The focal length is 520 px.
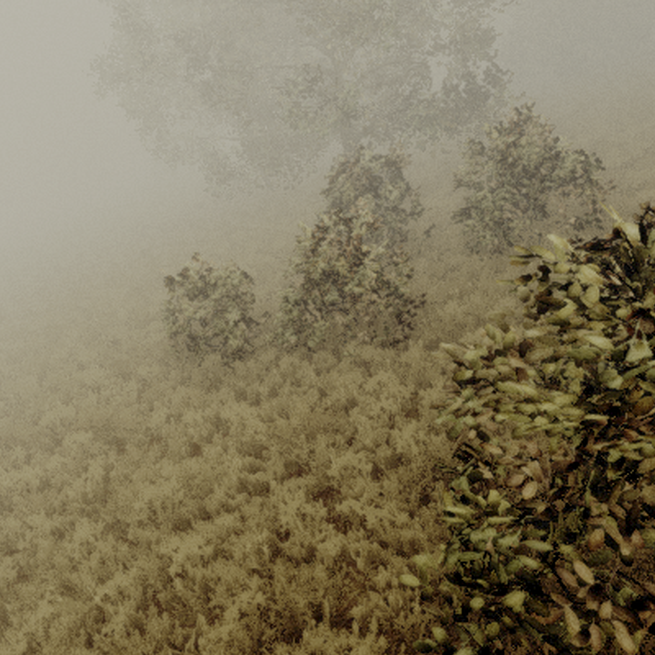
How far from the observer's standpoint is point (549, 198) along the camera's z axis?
39.6 ft

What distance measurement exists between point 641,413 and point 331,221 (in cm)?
697

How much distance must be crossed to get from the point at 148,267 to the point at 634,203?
16126 millimetres

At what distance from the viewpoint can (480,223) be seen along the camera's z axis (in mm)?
12112

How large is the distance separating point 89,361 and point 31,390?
157cm

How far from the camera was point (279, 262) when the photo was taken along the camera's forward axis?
1682 centimetres

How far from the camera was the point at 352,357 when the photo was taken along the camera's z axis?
9.58m

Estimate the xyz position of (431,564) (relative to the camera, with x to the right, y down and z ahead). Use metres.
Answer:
(0.72, 1.73, 4.18)

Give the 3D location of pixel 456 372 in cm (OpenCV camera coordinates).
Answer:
(107, 37, 480)

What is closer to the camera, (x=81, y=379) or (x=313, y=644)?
(x=313, y=644)

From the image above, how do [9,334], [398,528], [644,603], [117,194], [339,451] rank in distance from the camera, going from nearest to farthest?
[644,603]
[398,528]
[339,451]
[9,334]
[117,194]

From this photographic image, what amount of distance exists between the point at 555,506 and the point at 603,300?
1.59m

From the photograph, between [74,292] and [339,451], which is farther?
[74,292]

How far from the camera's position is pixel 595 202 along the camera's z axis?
12285 mm

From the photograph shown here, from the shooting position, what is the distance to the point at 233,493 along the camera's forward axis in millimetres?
7160

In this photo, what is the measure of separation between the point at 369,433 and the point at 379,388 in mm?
1185

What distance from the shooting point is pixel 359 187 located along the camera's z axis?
1372 cm

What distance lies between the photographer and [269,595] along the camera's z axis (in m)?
5.20

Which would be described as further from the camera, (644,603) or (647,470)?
(644,603)

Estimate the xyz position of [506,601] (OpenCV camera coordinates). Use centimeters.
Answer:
(108, 170, 364)

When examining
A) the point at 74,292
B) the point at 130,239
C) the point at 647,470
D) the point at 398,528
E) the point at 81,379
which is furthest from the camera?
the point at 130,239
